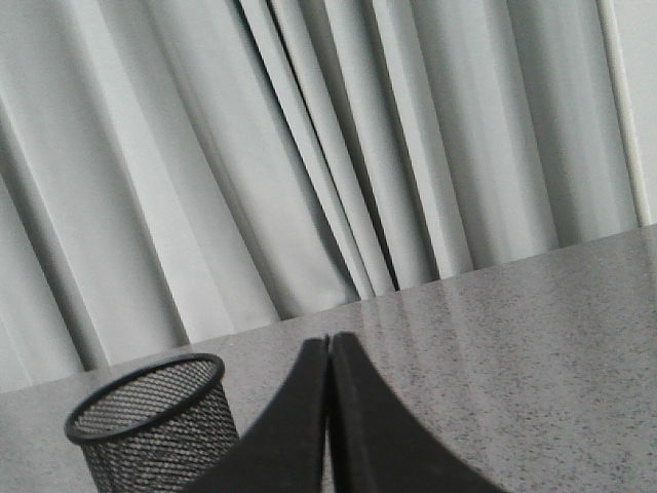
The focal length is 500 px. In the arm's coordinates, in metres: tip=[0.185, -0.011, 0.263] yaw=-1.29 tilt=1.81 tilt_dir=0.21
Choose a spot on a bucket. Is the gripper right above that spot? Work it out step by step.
Bucket: pixel (155, 423)
Spot straight below the gripper: below the picture
Offset right in the picture: about -0.108 m
Offset up in the picture: about 0.131 m
Picture right, in the arm's axes = (cos(yaw), sin(yaw)) = (cos(-1.29), sin(-1.29)) = (0.277, -0.961)
Picture up, in the arm's axes = (-sin(yaw), cos(yaw)) = (0.961, 0.277)
Move = offset right * picture right + offset up * picture up = -0.108 * (0.277, -0.961) + 0.131 * (0.961, 0.277) = (0.096, 0.140) m
New position = tip + move = (0.185, -0.011) + (0.096, 0.140) = (0.281, 0.129) m
Distance to move = sqrt(0.096^2 + 0.140^2) = 0.170 m
Lined up (within 0.02 m)? 0.170 >= 0.02, so no
